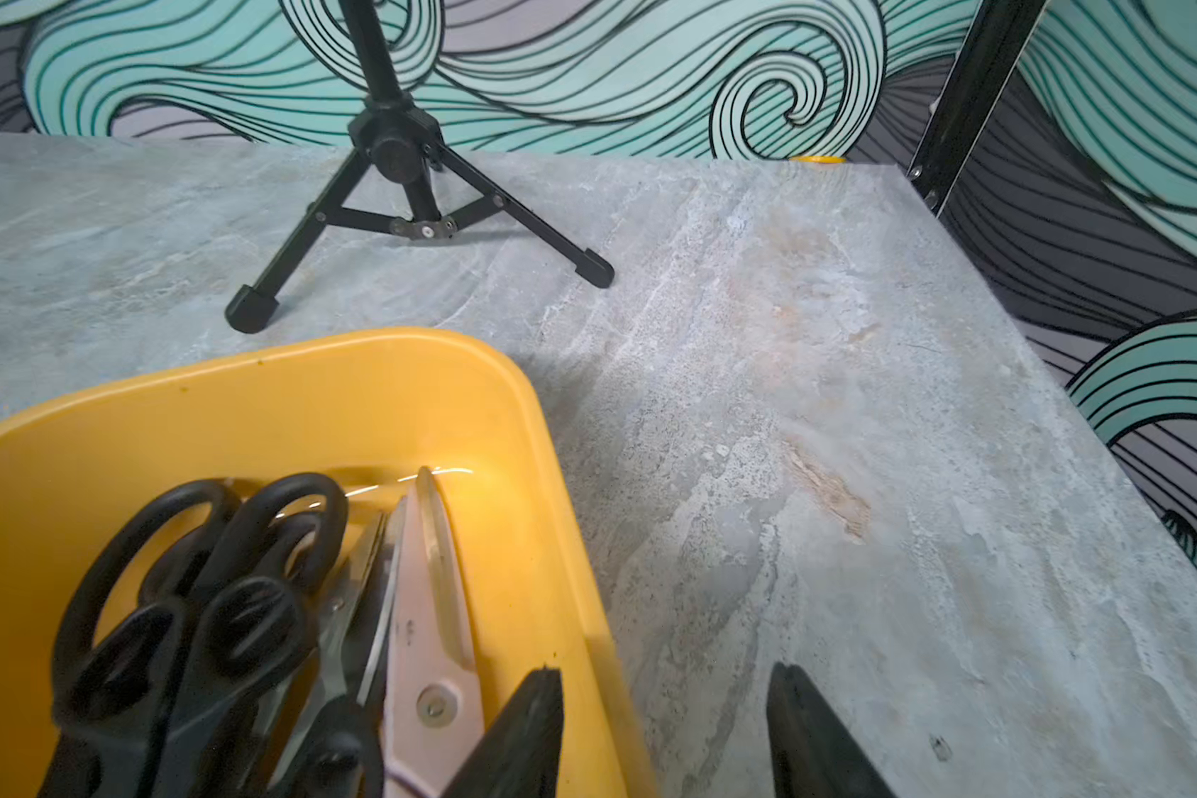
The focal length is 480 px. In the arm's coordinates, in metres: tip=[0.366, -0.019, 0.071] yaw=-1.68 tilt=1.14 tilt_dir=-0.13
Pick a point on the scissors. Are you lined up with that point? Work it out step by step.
Scissors: pixel (159, 689)
Going straight down, the gripper lands at: (646, 740)
Offset right in the image ≈ -0.123 m
Offset up in the image ≈ 0.005 m
Image right, in the arm's axes = (cos(yaw), sin(yaw)) = (cos(-1.68), sin(-1.68)) = (-0.109, -0.994)
Image up, in the arm's axes = (-sin(yaw), cos(yaw)) = (0.994, -0.109)
Move = offset right × image right + offset up × image up = -0.123 × (-0.109, -0.994) + 0.005 × (0.994, -0.109) = (0.018, 0.122) m
Target = tip + move = (0.366, -0.019) + (0.018, 0.122) = (0.384, 0.103) m
Distance to move = √(0.018² + 0.122²) = 0.123 m
Lined up (within 0.02 m)? 0.123 ≥ 0.02, so no
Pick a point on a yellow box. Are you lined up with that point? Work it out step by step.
Yellow box: pixel (362, 406)
Going straight down, the gripper lands at: (646, 740)
Offset right in the image ≈ -0.102 m
Offset up in the image ≈ 0.086 m
Image right, in the arm's axes = (cos(yaw), sin(yaw)) = (cos(-1.68), sin(-1.68)) = (-0.109, -0.994)
Image up, in the arm's axes = (-sin(yaw), cos(yaw)) = (0.994, -0.109)
Move = offset right × image right + offset up × image up = -0.102 × (-0.109, -0.994) + 0.086 × (0.994, -0.109) = (0.097, 0.092) m
Target = tip + move = (0.366, -0.019) + (0.097, 0.092) = (0.463, 0.073) m
Distance to move = √(0.097² + 0.092²) = 0.134 m
Lined up (within 0.02 m)? 0.134 ≥ 0.02, so no
